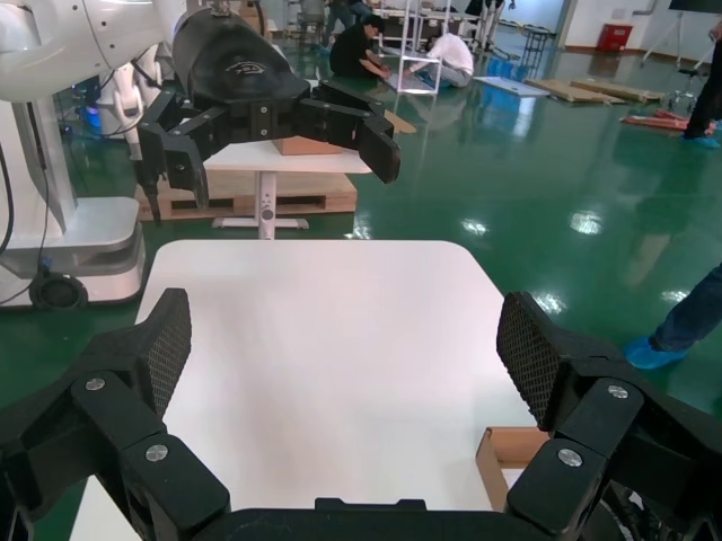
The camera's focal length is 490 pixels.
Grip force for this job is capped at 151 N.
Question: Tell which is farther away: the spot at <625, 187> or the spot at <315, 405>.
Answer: The spot at <625, 187>

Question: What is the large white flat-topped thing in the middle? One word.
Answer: Table

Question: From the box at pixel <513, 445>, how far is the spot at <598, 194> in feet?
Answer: ~9.6 feet

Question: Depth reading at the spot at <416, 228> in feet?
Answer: ~8.6 feet

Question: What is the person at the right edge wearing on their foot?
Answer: A blue shoe cover

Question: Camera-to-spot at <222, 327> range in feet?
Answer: ~2.3 feet

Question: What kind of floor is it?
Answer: Shiny green floor

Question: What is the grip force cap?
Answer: 151 N

